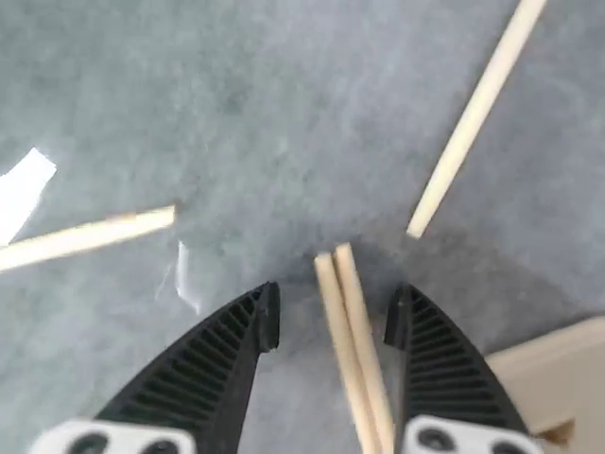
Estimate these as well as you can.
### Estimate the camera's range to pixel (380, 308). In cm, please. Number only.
13.1

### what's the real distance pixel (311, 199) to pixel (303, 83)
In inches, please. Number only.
1.2

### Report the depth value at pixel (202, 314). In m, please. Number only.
0.125

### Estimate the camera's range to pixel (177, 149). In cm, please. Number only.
11.3

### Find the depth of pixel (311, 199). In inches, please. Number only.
4.8

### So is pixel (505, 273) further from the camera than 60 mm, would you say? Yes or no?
yes

